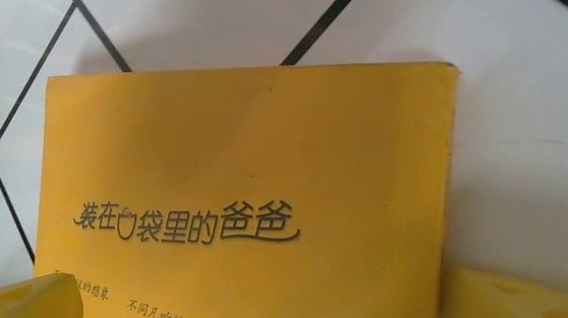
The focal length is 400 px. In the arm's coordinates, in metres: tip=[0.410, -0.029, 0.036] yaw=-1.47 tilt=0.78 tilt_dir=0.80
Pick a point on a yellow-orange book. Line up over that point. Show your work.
Yellow-orange book: at (244, 218)
Going straight down, the gripper lands at: (276, 285)
Gap right in the image ≈ -0.008 m
Gap up in the image ≈ 0.016 m
Image right, in the arm's axes = (cos(yaw), sin(yaw)) = (cos(-1.47), sin(-1.47)) = (0.101, -0.995)
Image up, in the arm's axes = (-sin(yaw), cos(yaw)) = (0.995, 0.101)
Move = gap right × image right + gap up × image up = -0.008 × (0.101, -0.995) + 0.016 × (0.995, 0.101) = (0.015, 0.010) m
New position = tip + move = (0.410, -0.029) + (0.015, 0.010) = (0.425, -0.019) m
Length of the move = √(0.015² + 0.010²) = 0.018 m
Already lined up (within 0.02 m)? 0.018 < 0.02, so yes
